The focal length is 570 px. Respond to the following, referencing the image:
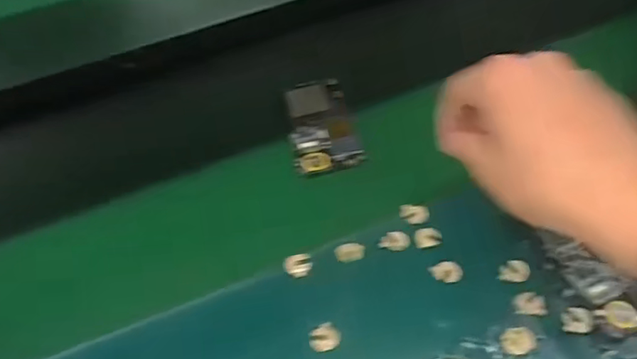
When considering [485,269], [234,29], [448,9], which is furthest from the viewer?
[234,29]

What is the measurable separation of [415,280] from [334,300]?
0.214 feet

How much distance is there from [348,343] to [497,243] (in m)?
0.147

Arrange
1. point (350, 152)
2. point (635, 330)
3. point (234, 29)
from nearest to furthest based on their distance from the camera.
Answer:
point (635, 330) → point (350, 152) → point (234, 29)

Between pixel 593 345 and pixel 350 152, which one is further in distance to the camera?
pixel 350 152

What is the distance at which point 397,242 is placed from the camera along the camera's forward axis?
1.516 feet

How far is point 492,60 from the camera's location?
1.057 feet

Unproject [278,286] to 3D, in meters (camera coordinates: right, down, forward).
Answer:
(-0.032, 0.084, 0.452)

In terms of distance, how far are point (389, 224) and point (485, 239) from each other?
80 millimetres

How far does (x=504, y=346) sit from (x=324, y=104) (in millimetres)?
299

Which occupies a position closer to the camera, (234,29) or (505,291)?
(505,291)

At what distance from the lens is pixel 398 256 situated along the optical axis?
456mm

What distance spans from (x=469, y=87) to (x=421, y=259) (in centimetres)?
16.7

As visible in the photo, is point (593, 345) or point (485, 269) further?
point (485, 269)

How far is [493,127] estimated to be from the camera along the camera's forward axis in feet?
1.038

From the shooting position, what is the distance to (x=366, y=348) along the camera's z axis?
41.5cm

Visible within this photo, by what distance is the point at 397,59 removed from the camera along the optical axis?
63.1cm

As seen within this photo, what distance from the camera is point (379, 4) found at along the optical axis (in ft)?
2.065

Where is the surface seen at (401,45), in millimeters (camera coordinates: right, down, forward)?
(92, -148, 625)

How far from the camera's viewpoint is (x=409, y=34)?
619 millimetres

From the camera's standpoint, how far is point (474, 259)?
452mm

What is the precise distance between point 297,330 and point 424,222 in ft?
0.453

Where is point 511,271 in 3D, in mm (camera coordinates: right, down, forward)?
(151, 72, 439)
